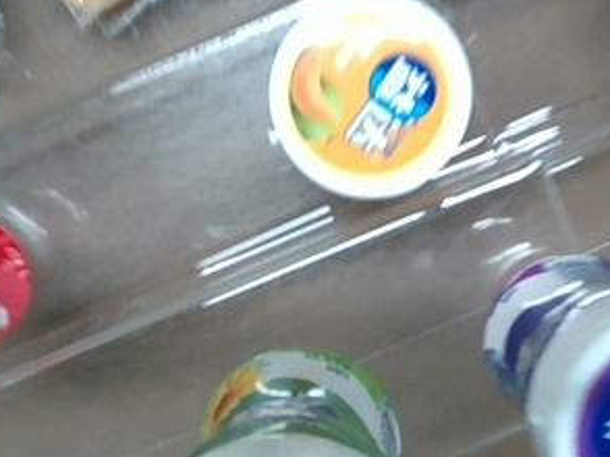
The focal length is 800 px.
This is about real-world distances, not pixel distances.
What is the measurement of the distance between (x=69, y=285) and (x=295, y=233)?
11.3 cm

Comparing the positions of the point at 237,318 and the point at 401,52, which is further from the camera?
the point at 237,318

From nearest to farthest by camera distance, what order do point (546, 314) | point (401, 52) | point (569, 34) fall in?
point (546, 314) → point (401, 52) → point (569, 34)

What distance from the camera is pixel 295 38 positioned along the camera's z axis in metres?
0.214

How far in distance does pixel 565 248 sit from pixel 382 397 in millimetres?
212

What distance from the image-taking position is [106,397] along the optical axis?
1.310ft

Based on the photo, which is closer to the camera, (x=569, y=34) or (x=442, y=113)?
(x=442, y=113)

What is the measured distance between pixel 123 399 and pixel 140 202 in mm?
99

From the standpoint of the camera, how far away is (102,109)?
38.4cm

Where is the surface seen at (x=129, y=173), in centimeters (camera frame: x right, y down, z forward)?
(-8.3, -2.6, 38.7)

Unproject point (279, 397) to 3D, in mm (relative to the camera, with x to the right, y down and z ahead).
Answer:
(-6, 37, 174)

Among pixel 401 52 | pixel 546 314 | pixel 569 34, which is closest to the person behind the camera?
pixel 546 314

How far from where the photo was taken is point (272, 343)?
0.394 m

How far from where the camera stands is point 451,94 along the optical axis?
213mm

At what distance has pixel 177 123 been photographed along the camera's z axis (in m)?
0.384

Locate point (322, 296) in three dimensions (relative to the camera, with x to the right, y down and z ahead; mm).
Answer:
(9, 33, 391)

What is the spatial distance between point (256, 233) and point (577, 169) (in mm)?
158

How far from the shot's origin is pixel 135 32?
1.246 feet

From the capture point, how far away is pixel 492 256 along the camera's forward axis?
1.269 feet

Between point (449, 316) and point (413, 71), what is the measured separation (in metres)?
0.201

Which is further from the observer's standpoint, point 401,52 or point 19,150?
point 19,150

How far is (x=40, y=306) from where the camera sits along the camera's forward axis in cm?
39.5

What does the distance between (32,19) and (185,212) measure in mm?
114
